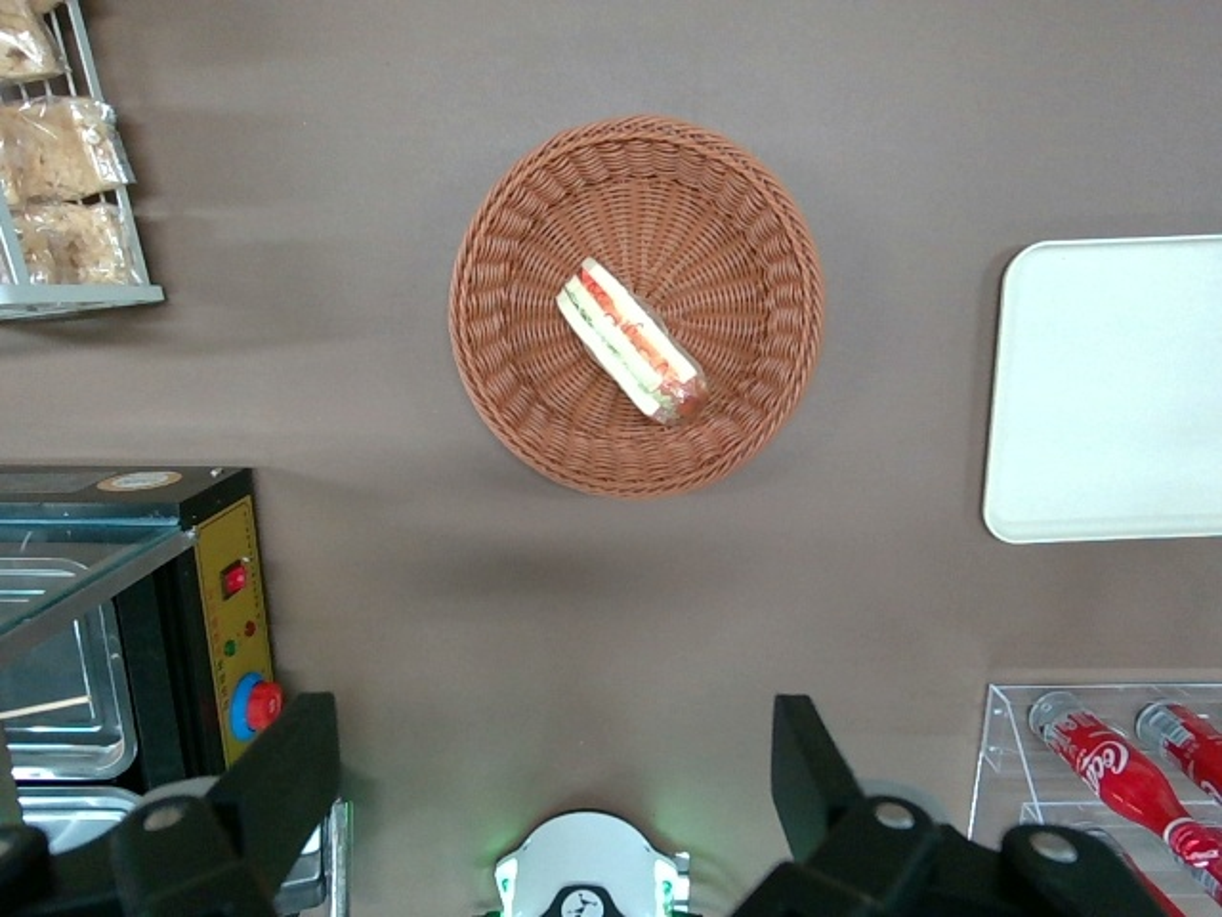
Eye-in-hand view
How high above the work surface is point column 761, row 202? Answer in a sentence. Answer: It's 4.5 cm up.
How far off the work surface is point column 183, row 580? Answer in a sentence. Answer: It's 12.5 cm up.
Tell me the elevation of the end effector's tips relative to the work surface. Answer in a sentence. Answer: The drop is 50.2 cm.
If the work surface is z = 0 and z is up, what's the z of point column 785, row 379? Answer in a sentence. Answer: Its height is 4.8 cm.
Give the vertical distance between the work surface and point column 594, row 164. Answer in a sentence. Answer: It's 2.7 cm up.
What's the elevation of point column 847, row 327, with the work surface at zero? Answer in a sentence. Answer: It's 0.0 cm up.
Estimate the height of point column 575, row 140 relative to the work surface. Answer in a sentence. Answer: Its height is 5.0 cm.
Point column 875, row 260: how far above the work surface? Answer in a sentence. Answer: It's 0.0 cm up.
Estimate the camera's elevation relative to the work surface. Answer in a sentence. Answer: The camera is at 64.7 cm.
